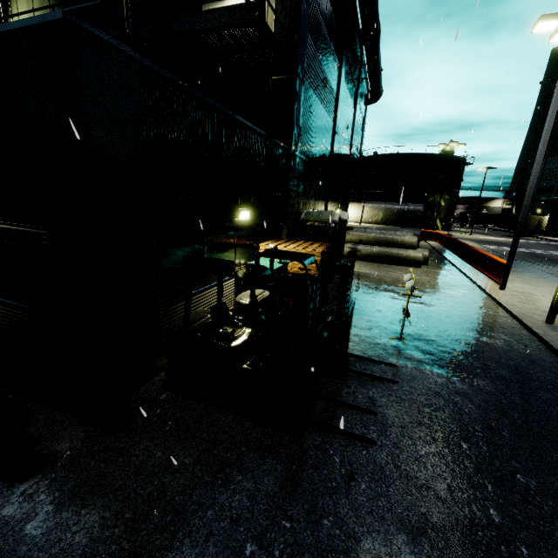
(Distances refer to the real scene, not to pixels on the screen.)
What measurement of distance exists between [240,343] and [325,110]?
14.8m

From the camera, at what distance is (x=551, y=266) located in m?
20.7

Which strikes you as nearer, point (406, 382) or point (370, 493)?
point (370, 493)

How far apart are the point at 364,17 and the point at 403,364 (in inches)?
751

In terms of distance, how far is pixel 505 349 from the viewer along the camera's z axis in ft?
23.3

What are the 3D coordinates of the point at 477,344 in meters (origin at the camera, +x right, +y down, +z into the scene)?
(5.15, 1.71, 7.25)

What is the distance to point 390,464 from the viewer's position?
12.1 ft

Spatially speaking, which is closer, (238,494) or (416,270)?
(238,494)

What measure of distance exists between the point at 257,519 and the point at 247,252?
6.93 meters

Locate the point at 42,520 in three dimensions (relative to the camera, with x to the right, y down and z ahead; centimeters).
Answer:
(-240, 245, 283)

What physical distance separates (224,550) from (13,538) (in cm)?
202

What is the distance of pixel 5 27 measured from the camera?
339 centimetres

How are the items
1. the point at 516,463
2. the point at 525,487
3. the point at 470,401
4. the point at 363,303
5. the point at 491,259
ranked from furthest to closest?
1. the point at 491,259
2. the point at 363,303
3. the point at 470,401
4. the point at 516,463
5. the point at 525,487

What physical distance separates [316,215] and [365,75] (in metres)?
22.6

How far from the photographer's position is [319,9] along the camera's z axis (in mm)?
11531

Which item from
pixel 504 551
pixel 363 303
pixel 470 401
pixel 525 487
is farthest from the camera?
pixel 363 303

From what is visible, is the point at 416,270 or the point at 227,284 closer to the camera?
the point at 227,284

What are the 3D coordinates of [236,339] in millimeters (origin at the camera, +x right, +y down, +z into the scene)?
(-692, 992, 4566)

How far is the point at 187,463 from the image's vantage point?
354cm

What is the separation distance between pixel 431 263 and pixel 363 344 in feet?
45.5

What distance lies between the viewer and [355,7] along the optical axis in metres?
17.2

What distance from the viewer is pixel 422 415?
4.62 metres

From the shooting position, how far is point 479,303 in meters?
10.6
